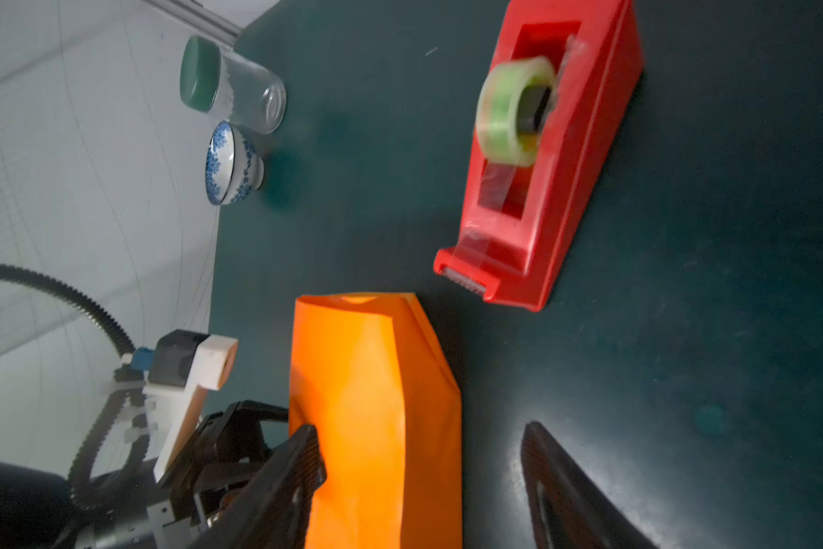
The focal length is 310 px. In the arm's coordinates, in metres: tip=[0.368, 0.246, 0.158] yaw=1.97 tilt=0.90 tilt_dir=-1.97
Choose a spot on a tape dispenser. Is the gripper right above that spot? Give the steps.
Tape dispenser: pixel (549, 165)
Going straight down, the gripper lands at: (554, 368)
Gap right in the image: about 0.023 m
Gap up in the image: about 0.101 m
Image right, in the arm's axes = (cos(yaw), sin(yaw)) = (cos(1.97), sin(1.97)) = (-0.389, 0.921)
Image up, in the arm's axes = (-sin(yaw), cos(yaw)) = (-0.921, -0.389)
Move = gap right * image right + gap up * image up = 0.023 * (-0.389, 0.921) + 0.101 * (-0.921, -0.389) = (-0.102, -0.018) m
Target = tip + move = (0.368, 0.246) + (-0.102, -0.018) = (0.266, 0.228) m
Length of the move = sqrt((-0.102)^2 + (-0.018)^2) = 0.104 m
Lined up (within 0.02 m)? 0.104 >= 0.02, so no
